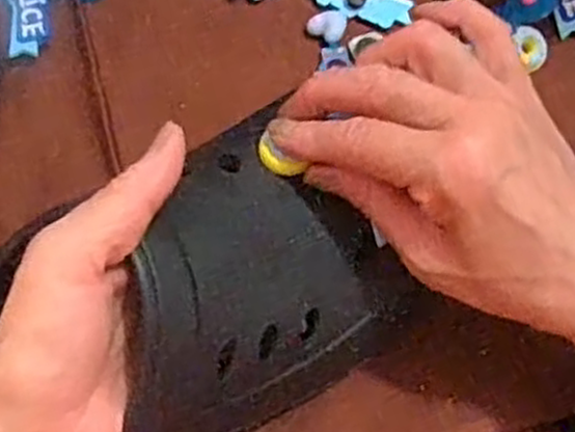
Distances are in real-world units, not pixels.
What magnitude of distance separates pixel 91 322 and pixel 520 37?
27.1 cm

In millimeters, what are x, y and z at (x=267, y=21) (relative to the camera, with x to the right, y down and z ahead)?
(-11, -101, 421)

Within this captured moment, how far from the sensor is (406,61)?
300mm

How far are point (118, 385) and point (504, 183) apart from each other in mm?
146

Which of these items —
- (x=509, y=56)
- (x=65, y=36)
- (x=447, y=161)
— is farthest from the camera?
(x=65, y=36)

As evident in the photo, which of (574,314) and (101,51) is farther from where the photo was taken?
(101,51)

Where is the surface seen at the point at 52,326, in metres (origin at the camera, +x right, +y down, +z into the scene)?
(-0.071, 0.033, 0.249)

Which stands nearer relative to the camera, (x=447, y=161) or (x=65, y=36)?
(x=447, y=161)

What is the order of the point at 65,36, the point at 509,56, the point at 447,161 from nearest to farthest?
the point at 447,161 → the point at 509,56 → the point at 65,36

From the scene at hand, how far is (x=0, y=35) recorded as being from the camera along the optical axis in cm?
39.8

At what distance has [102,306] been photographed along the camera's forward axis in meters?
0.262

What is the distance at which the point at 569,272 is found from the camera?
0.900ft

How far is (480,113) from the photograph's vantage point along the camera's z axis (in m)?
0.276

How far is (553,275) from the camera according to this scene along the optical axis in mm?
275

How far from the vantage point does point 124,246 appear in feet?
0.864

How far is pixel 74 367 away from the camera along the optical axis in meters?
0.256

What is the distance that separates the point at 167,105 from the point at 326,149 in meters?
0.130

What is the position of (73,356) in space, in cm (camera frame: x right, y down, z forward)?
(-6.6, 4.3, 25.5)

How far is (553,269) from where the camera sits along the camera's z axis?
0.274m

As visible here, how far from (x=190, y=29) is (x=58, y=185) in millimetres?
104

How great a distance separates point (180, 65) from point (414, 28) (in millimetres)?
150

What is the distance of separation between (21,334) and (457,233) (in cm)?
14.3

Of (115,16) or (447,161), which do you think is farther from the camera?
(115,16)
